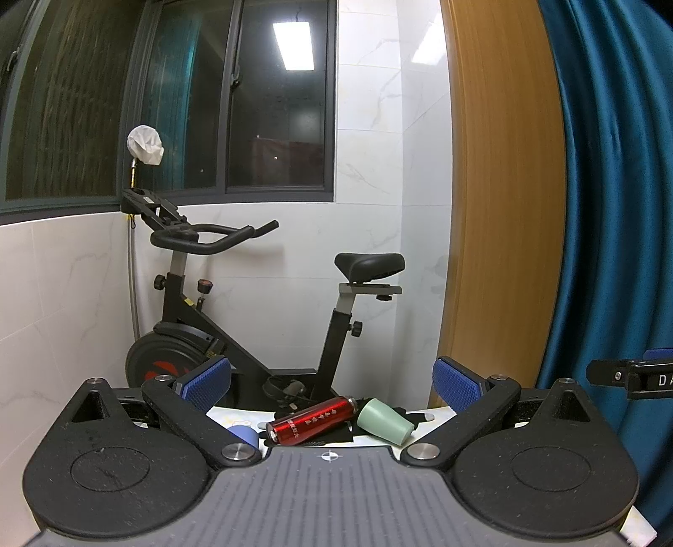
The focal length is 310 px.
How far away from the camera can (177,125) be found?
123.7 centimetres

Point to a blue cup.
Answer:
(243, 434)

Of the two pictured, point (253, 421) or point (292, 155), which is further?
point (292, 155)

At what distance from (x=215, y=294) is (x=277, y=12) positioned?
1.37 meters

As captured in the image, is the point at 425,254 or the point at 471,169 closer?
the point at 471,169

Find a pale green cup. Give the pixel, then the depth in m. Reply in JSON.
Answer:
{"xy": [385, 421], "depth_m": 0.576}

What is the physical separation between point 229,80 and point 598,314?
159.3 centimetres

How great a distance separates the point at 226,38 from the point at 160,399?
164.8 centimetres

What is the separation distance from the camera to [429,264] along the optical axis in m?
0.88

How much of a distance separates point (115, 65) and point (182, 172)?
71.6 centimetres

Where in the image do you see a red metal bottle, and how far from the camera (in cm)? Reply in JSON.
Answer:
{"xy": [313, 420], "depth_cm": 58.1}

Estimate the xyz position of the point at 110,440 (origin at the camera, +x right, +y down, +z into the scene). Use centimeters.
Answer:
(-5.1, 3.7, 5.2)

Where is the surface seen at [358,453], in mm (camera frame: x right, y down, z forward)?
(5, 37, 60)

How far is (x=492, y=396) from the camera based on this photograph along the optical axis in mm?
82

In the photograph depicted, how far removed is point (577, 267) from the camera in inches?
24.55

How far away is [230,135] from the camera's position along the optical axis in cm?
123.6

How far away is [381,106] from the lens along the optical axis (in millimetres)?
1098

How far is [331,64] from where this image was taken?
3.662 ft

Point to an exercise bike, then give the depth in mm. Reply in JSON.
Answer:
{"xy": [223, 339], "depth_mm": 1023}

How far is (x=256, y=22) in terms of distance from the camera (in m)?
1.09

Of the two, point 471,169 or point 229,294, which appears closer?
point 471,169
